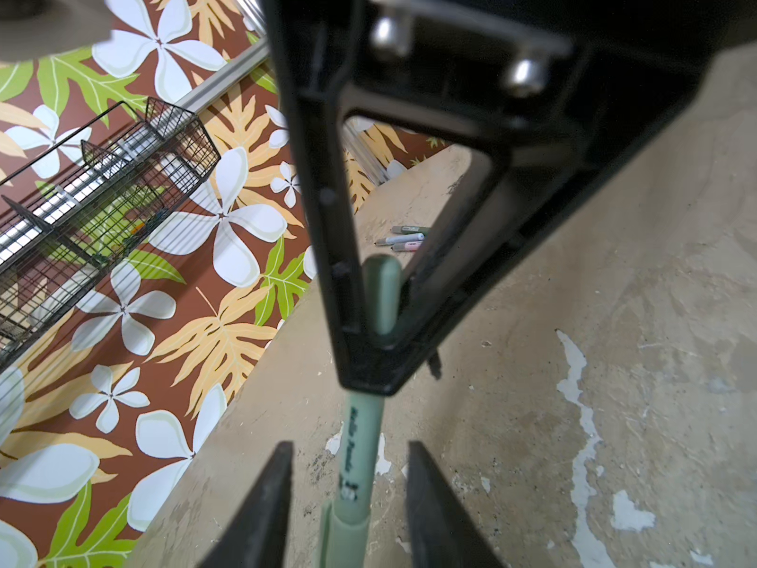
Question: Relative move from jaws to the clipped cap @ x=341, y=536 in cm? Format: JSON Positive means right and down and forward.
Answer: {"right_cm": -0.1, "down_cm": 1.7, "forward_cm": -0.9}

